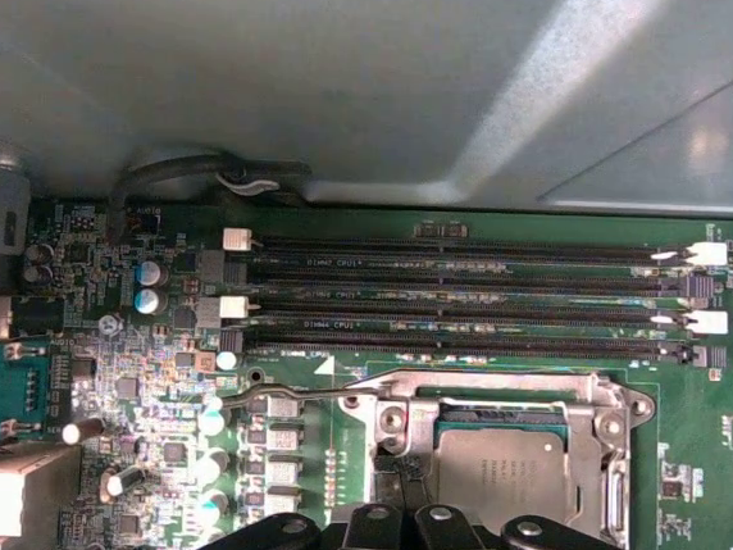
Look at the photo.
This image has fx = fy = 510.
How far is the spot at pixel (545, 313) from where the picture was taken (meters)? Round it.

0.17 m or so.

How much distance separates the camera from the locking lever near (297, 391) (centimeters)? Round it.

Looks like 16 cm.

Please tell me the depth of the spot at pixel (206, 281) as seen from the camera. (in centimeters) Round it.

That's 17 cm.

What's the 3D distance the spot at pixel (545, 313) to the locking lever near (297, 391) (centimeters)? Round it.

Roughly 8 cm.

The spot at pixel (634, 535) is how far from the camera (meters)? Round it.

The camera is 0.16 m from the spot at pixel (634, 535).

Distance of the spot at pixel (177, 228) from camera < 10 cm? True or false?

False.

